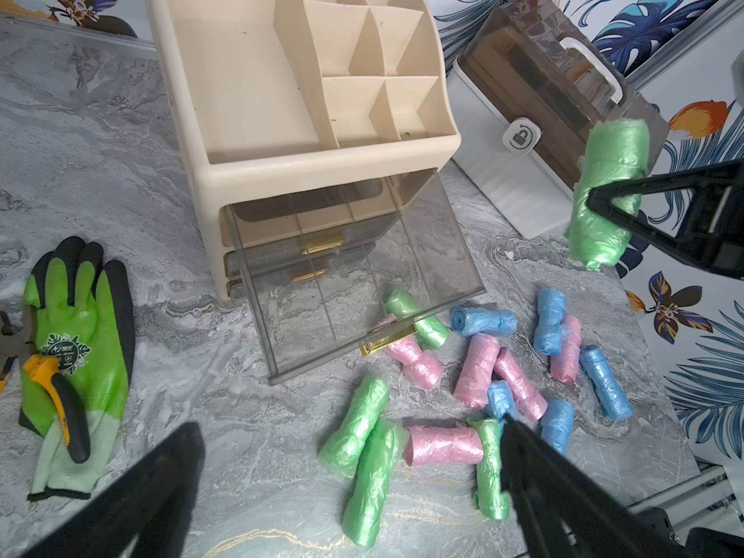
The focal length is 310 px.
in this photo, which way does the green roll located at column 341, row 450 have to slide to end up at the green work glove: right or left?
Left

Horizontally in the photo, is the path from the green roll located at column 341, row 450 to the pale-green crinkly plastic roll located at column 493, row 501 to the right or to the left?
Right

